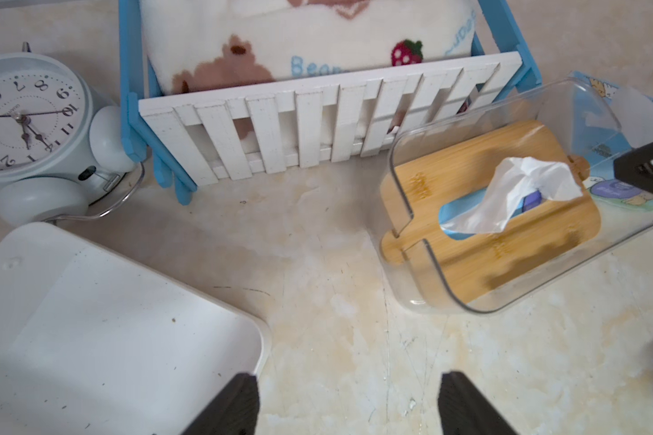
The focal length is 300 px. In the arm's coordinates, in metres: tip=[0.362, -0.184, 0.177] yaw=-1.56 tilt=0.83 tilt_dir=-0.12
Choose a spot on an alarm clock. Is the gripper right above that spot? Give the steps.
Alarm clock: pixel (10, 118)
Going straight down, the gripper lands at: (319, 359)
Error right in the picture ≈ -0.240 m
Error up in the picture ≈ 0.163 m
Picture right, in the arm's axes = (cos(yaw), sin(yaw)) = (cos(-1.56), sin(-1.56)) = (0.011, -1.000)
Picture up, in the arm's axes = (-sin(yaw), cos(yaw)) = (1.000, 0.011)
Move = error right * picture right + error up * picture up = -0.240 * (0.011, -1.000) + 0.163 * (1.000, 0.011) = (0.160, 0.242) m
Target = tip + move = (0.362, -0.184) + (0.160, 0.242) = (0.522, 0.058) m
Distance to move = sqrt(0.160^2 + 0.242^2) = 0.290 m
Lined up (within 0.02 m)? 0.290 >= 0.02, so no
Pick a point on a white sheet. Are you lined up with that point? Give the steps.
White sheet: pixel (516, 188)
Going straight down, the gripper lands at: (319, 359)
Error right in the picture ≈ 0.136 m
Error up in the picture ≈ 0.111 m
Picture right, in the arm's axes = (cos(yaw), sin(yaw)) = (cos(-1.56), sin(-1.56)) = (0.011, -1.000)
Picture up, in the arm's axes = (-sin(yaw), cos(yaw)) = (1.000, 0.011)
Move = error right * picture right + error up * picture up = 0.136 * (0.011, -1.000) + 0.111 * (1.000, 0.011) = (0.112, -0.135) m
Target = tip + move = (0.362, -0.184) + (0.112, -0.135) = (0.474, -0.319) m
Distance to move = sqrt(0.112^2 + (-0.135)^2) = 0.175 m
Lined up (within 0.02 m)? 0.175 >= 0.02, so no
